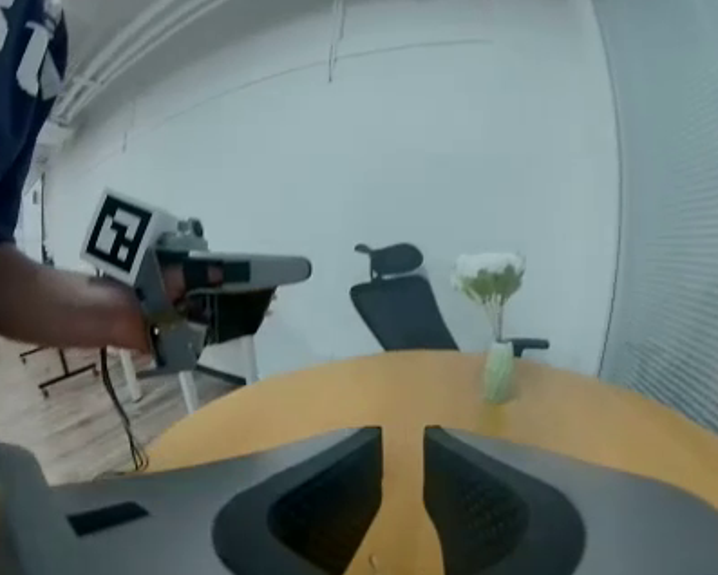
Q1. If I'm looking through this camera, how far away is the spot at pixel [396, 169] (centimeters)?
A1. 127.5

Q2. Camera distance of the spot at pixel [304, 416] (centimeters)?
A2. 47.2

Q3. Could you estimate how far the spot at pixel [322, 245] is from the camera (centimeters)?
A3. 150.1

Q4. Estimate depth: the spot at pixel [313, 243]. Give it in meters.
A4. 1.522

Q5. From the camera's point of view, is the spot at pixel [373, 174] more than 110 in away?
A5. no

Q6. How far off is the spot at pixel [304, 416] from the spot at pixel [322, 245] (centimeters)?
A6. 113.5

